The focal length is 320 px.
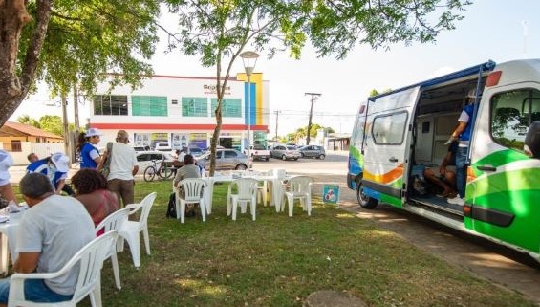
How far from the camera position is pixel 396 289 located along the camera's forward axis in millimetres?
3580

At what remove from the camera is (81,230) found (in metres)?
2.26

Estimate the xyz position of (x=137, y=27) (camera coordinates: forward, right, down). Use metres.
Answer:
(9.15, -3.81, -3.58)

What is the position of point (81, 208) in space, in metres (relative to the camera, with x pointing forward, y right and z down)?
(2.36, -1.46, 0.42)

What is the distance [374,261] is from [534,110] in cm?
262

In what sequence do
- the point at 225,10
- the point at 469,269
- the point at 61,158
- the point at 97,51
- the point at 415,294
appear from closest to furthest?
1. the point at 415,294
2. the point at 469,269
3. the point at 61,158
4. the point at 225,10
5. the point at 97,51

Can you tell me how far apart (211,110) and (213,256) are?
31.0 m

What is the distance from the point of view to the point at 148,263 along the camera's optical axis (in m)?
4.14

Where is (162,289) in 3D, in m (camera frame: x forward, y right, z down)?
(3.42, -1.20, 1.52)

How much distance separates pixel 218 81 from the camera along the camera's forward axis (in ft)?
32.2

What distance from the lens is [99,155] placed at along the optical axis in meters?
5.40

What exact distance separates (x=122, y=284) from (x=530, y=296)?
4.48m

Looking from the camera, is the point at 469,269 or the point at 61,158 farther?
the point at 61,158

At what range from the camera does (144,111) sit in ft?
104

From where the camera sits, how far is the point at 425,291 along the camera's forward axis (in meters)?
3.57

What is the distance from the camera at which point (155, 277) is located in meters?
3.71

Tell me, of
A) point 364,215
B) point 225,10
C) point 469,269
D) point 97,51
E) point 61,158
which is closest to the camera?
point 469,269

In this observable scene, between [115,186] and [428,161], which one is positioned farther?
[428,161]

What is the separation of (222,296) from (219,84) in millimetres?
7665

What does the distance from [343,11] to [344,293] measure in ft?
14.0

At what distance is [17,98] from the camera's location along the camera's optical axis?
15.4 feet

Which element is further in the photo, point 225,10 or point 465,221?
point 225,10

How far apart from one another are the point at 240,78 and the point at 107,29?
26.8m
